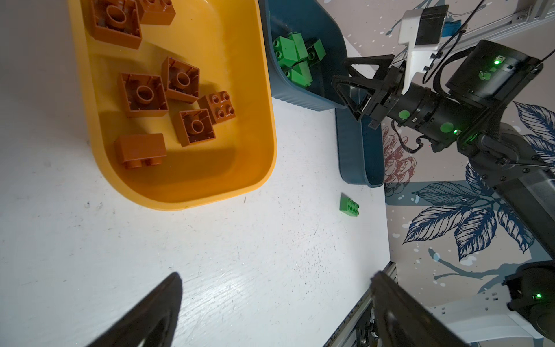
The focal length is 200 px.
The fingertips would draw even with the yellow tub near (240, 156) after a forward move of 18.0 cm.
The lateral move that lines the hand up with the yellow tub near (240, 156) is 4.5 cm left.
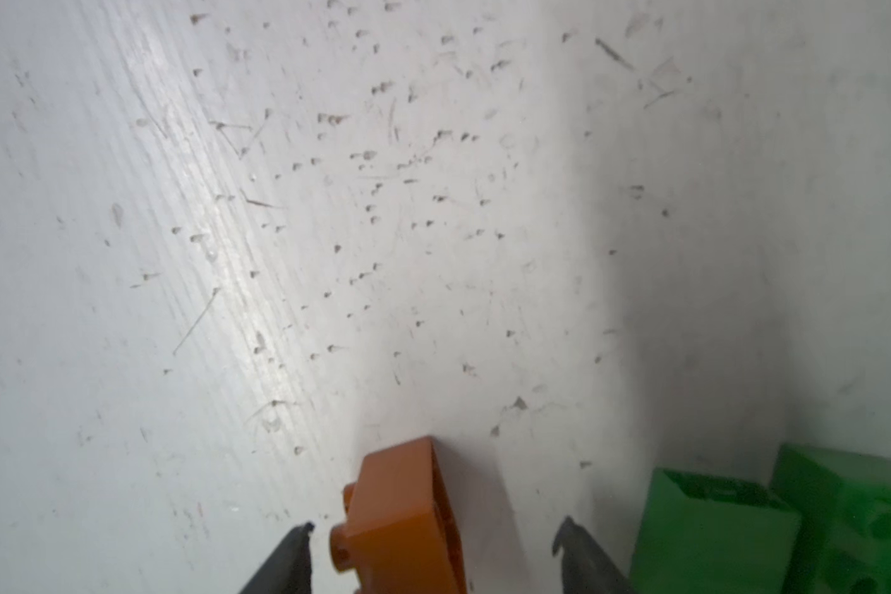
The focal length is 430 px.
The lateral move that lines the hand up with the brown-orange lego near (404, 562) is 0.6 cm left.
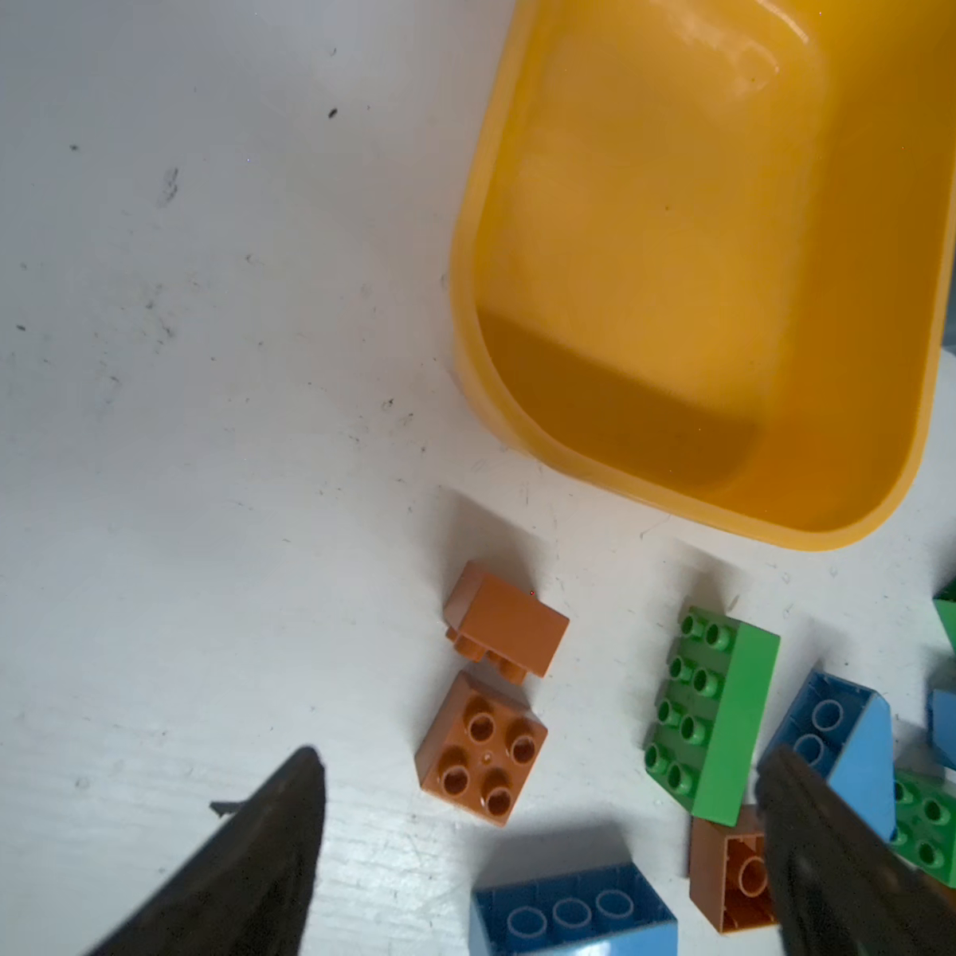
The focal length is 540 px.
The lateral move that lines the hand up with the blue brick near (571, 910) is 1.3 cm right.
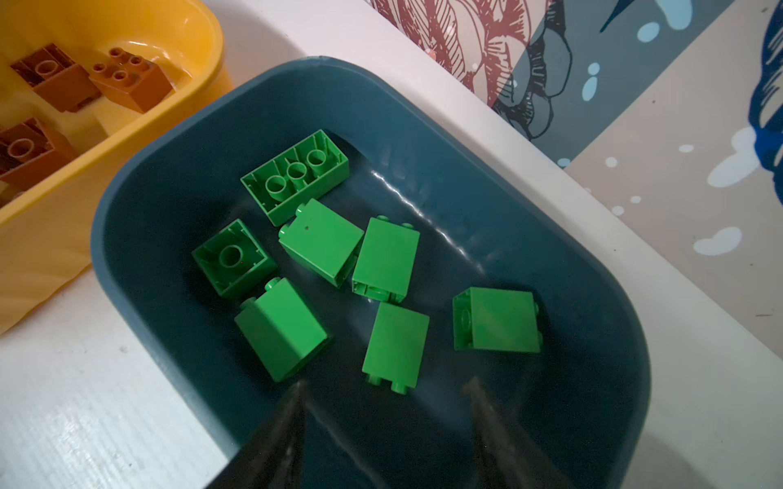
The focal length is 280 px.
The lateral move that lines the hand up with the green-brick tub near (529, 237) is 8.0 cm right.
